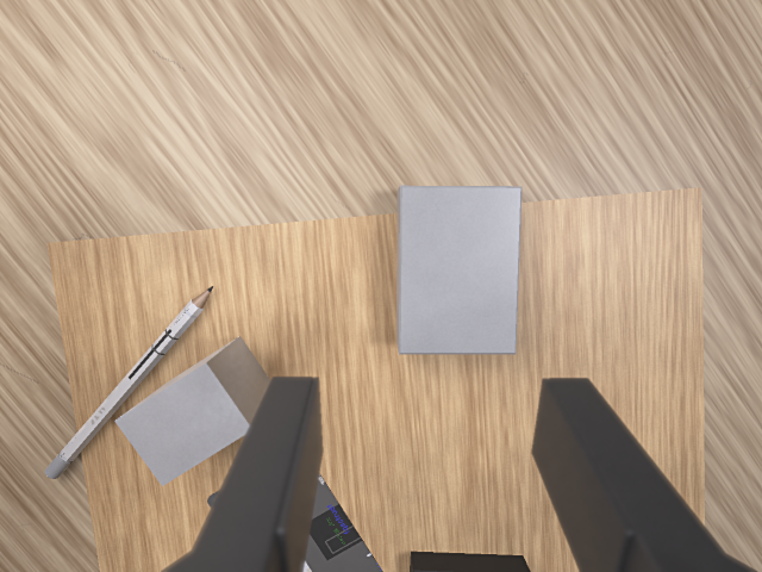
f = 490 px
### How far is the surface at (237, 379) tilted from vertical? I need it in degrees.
0

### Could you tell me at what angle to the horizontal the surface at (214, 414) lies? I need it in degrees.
0

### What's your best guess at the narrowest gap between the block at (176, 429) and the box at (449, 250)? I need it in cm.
6.1

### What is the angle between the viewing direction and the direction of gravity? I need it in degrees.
7

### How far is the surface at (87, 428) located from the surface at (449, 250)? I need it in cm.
18.3

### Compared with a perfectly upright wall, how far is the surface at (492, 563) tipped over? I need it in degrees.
0

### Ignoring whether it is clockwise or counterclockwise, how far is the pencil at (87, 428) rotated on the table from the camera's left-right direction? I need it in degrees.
48

